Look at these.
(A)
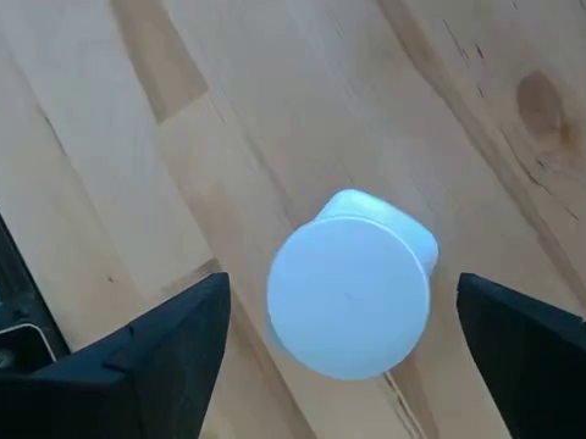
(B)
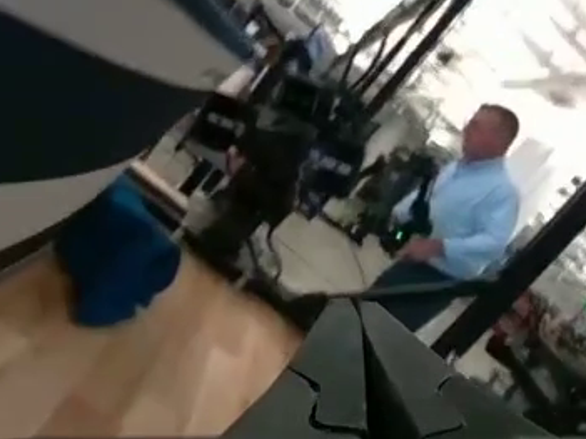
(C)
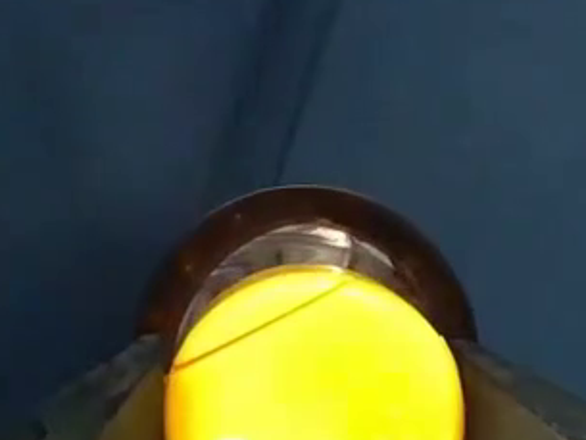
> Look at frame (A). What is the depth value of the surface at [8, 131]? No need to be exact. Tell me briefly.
Close to 218 mm.
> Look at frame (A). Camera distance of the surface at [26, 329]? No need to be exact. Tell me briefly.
It's about 193 mm away.
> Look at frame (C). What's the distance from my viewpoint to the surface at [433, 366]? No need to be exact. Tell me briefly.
The camera is 90 mm from the surface at [433, 366].
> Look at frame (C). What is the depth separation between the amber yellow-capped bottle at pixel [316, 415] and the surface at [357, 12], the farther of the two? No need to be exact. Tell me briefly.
by 81 mm
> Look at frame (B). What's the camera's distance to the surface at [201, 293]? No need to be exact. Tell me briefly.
The surface at [201, 293] sits about 631 mm away.
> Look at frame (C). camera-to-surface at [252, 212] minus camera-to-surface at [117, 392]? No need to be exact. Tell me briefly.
The surface at [252, 212] sits 38 mm further back.
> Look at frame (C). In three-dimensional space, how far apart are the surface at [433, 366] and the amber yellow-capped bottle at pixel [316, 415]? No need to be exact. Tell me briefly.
About 19 mm.
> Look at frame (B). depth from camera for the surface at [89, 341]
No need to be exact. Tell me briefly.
That's 416 mm.
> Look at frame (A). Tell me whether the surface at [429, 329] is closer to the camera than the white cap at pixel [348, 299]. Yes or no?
no
